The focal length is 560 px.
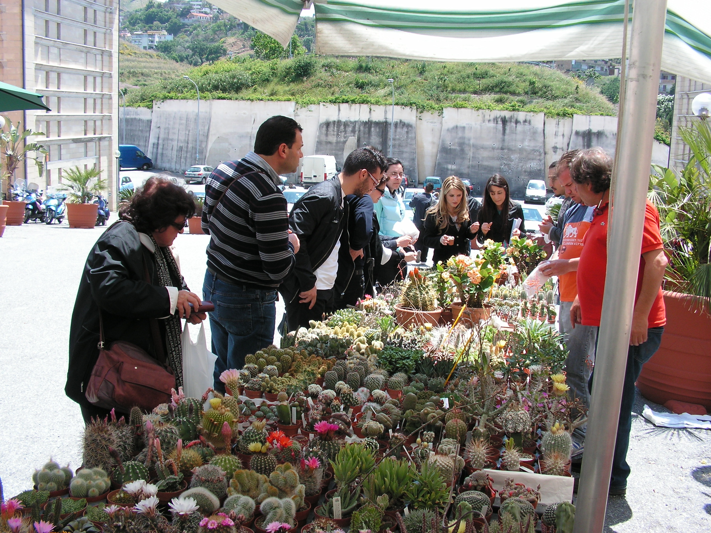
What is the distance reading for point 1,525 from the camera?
1464 millimetres

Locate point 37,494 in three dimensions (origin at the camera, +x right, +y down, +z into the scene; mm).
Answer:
(-960, 688, 1687)

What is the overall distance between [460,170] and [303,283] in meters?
39.9

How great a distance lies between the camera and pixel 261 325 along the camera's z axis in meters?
3.10

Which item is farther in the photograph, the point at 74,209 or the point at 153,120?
the point at 153,120

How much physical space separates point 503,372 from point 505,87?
5073 cm

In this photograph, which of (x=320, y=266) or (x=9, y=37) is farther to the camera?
(x=9, y=37)

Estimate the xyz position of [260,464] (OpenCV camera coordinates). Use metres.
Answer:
(-0.32, 0.67, 1.90)

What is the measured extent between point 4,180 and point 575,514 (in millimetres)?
20178

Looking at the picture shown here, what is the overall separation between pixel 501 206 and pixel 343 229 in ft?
7.95

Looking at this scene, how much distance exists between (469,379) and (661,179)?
2850mm

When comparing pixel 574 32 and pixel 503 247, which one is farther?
pixel 503 247

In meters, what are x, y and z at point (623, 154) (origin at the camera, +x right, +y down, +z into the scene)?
(0.68, -0.28, 1.41)

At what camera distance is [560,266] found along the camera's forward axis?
3.32 metres

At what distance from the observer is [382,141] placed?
4156 centimetres

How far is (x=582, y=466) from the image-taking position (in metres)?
1.55

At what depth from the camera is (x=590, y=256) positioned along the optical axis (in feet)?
9.07

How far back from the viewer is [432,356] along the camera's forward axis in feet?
10.4

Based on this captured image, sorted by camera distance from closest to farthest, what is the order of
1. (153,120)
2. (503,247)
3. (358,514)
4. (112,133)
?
(358,514)
(503,247)
(112,133)
(153,120)

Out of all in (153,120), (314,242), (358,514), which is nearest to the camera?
(358,514)

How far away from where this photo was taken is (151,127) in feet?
159

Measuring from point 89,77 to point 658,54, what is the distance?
26.3 metres

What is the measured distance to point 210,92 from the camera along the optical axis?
169 feet
